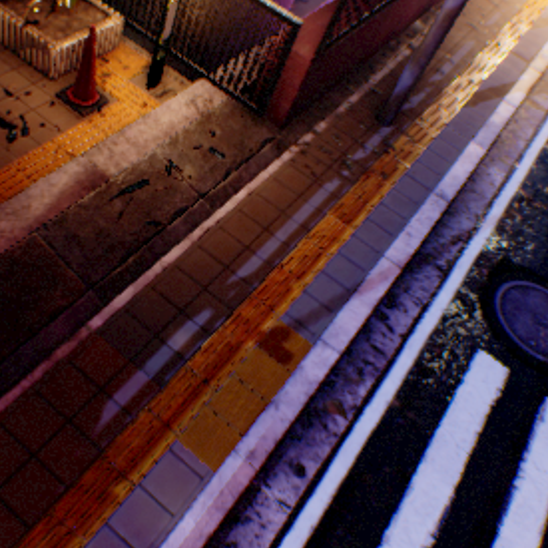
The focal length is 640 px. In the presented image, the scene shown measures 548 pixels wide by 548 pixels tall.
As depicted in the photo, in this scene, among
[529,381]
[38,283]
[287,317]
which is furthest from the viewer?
[529,381]

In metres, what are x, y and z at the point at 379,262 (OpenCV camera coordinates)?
(1.01, -0.14, 6.63)

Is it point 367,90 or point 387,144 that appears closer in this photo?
point 387,144

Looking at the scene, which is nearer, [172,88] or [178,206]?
[178,206]

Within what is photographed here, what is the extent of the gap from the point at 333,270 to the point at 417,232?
1.28 meters

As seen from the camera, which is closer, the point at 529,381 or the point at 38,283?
the point at 38,283

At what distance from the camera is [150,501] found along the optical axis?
442 cm

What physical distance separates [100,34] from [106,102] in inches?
30.5

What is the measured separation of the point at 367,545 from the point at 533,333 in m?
3.16

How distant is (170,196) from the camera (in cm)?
603

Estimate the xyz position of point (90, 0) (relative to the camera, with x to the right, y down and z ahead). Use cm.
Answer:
(-202, -299, 661)

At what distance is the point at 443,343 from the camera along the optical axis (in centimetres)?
656

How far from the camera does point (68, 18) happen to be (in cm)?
636

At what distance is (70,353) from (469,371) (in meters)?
3.79

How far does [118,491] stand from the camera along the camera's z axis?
4.38 meters

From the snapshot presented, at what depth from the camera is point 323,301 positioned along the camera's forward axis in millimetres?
6060

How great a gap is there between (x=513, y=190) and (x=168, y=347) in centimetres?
539

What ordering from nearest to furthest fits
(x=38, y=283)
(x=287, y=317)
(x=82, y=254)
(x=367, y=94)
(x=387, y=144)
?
1. (x=38, y=283)
2. (x=82, y=254)
3. (x=287, y=317)
4. (x=387, y=144)
5. (x=367, y=94)

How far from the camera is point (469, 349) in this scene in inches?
261

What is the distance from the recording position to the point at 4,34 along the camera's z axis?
6202mm

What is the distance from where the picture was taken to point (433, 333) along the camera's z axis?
6.60m

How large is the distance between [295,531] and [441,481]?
1422 millimetres

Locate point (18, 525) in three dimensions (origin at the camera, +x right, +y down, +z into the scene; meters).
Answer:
(-1.67, 1.62, 4.01)
